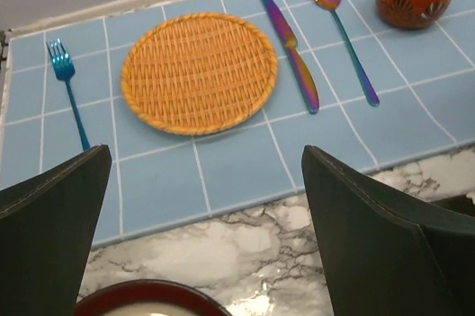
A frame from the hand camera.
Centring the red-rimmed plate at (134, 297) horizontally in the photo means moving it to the right.
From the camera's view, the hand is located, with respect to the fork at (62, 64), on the right.
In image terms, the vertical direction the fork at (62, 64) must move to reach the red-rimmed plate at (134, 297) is down.
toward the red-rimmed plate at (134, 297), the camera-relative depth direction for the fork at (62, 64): closer
